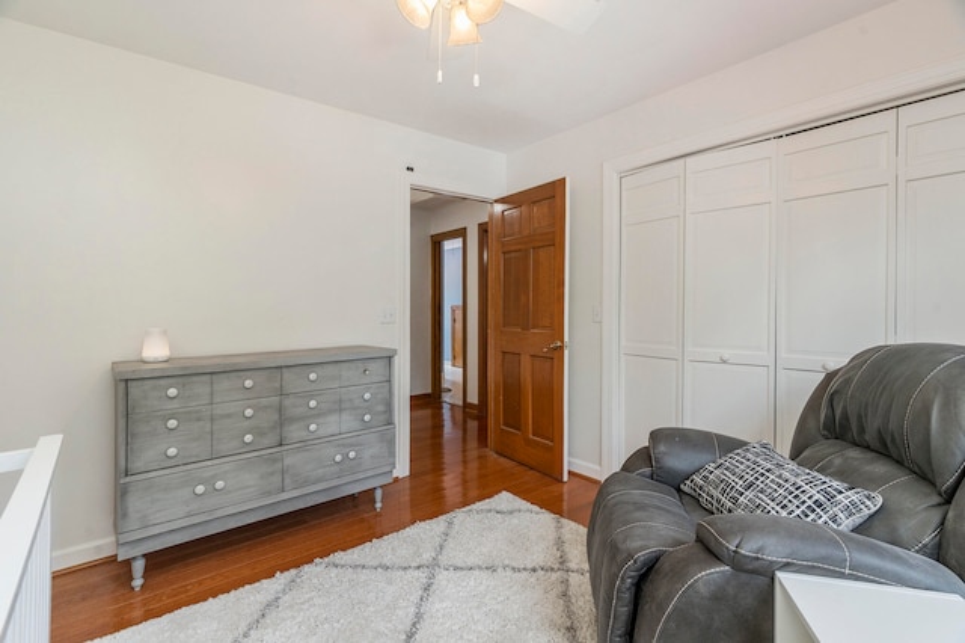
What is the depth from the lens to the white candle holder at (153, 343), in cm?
217.4
